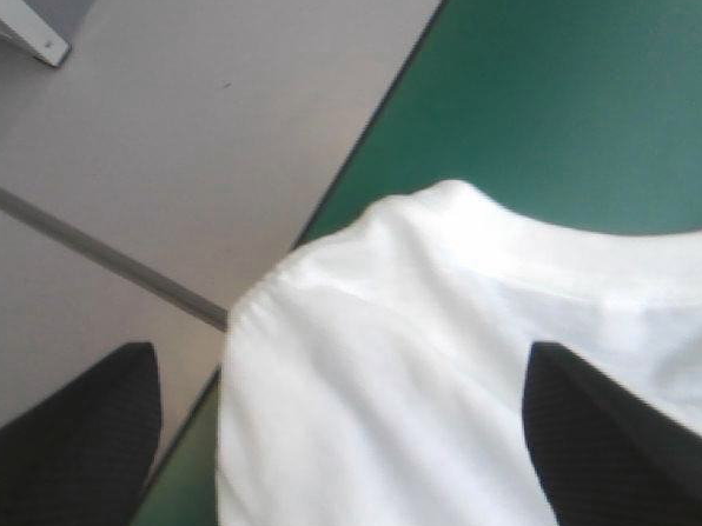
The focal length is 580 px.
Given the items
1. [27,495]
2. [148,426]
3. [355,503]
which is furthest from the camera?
[355,503]

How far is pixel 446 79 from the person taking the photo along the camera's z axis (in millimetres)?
248

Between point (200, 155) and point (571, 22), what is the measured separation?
0.183 meters

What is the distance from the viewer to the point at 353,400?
8.78 inches

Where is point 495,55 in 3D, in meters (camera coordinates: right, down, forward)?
(0.062, -0.089, 0.247)

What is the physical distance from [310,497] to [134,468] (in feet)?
0.394

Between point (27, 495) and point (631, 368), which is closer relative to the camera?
point (27, 495)

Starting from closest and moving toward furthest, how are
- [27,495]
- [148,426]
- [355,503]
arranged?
[27,495] → [148,426] → [355,503]

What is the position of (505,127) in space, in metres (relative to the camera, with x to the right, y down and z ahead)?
(0.064, -0.057, 0.241)

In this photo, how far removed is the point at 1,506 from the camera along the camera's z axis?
0.068 meters

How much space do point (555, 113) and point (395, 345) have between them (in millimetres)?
117

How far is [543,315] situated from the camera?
0.748ft

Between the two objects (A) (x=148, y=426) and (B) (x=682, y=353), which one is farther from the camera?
(B) (x=682, y=353)

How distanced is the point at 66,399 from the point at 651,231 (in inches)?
8.49

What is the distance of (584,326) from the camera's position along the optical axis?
226 millimetres

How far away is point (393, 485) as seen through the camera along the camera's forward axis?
0.218m

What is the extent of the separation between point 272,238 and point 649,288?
0.535ft

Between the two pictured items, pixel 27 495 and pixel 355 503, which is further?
pixel 355 503

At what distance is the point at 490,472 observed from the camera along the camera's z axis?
8.60 inches

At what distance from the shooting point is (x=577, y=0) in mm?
249

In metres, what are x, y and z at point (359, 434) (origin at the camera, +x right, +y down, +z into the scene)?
(0.003, 0.064, 0.221)

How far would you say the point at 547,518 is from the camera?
0.706ft

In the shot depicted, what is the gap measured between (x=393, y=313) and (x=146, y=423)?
0.130 metres
